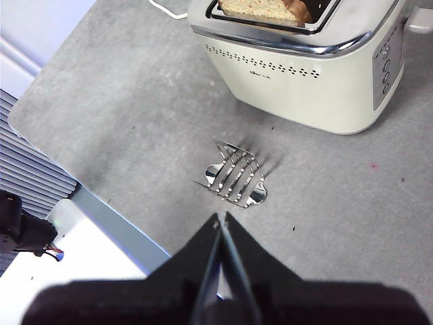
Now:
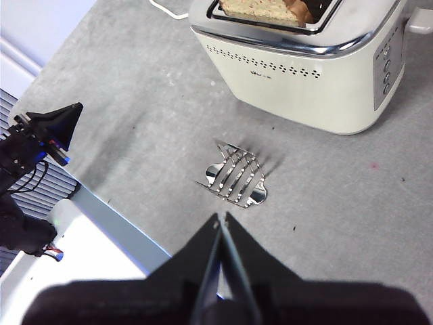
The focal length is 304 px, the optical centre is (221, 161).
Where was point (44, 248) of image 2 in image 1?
[45, 248]
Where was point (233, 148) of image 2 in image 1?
[232, 148]
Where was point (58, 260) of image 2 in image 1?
[58, 260]
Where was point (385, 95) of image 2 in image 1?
[385, 95]
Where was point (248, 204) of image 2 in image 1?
[248, 204]
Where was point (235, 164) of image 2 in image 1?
[235, 164]
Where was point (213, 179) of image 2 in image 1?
[213, 179]
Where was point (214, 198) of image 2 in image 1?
[213, 198]
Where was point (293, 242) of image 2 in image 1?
[293, 242]
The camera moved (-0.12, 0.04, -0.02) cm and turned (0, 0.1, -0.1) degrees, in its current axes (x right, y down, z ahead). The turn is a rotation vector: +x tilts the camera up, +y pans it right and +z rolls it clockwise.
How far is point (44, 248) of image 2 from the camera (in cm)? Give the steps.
Match in image 1: (45, 248)
Lens distortion: small
Corrected for the turn = (45, 248) rotated by (0, -0.1, 0.1) degrees = (44, 248)
Parallax in x = 44 − 44 = 0 px, too small to triangulate
Depth by eye ≈ 57.0 cm
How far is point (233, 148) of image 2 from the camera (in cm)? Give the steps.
Match in image 1: (232, 148)
Lens distortion: small
Corrected for the turn = (232, 148) rotated by (0, -0.1, 0.1) degrees = (231, 148)
Parallax in x = 231 − 233 = -2 px, too small to triangulate
Depth by eye ≈ 50.0 cm
